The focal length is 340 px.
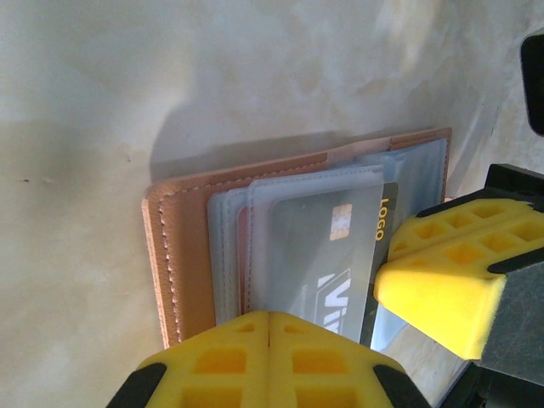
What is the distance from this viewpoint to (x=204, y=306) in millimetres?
88

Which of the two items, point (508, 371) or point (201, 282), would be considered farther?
point (508, 371)

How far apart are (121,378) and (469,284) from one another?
10.3cm

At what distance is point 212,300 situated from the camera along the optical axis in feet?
0.29

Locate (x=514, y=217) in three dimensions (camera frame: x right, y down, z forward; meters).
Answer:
(0.092, 0.004, 0.123)

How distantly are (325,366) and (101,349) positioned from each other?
0.05m

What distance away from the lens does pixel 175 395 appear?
5.5cm

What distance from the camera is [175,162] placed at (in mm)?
80

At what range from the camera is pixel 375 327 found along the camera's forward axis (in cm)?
14.1

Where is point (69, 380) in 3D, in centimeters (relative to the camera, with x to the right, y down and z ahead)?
(-4.4, 3.9, 7.4)

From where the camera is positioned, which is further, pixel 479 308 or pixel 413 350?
pixel 413 350

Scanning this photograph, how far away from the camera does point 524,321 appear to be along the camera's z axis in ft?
0.35

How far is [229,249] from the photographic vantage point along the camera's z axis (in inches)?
3.34

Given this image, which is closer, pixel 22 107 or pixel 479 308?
pixel 22 107

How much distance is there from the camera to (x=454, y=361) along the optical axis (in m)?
0.29

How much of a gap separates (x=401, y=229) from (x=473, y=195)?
38 millimetres

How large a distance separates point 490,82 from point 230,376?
236 millimetres

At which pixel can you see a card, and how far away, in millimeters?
(340,256), 109 millimeters
